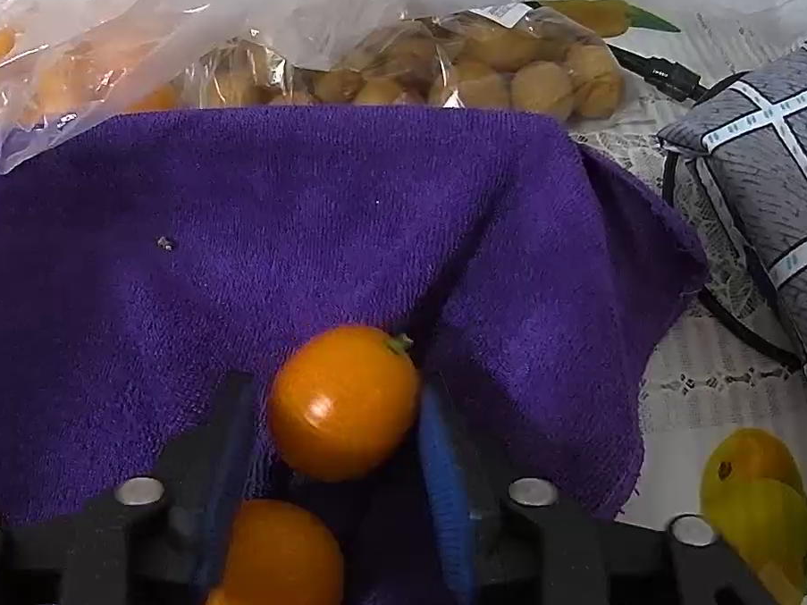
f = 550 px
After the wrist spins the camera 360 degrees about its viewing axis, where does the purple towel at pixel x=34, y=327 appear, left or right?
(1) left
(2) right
1
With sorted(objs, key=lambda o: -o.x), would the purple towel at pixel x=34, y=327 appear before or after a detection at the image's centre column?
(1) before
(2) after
2
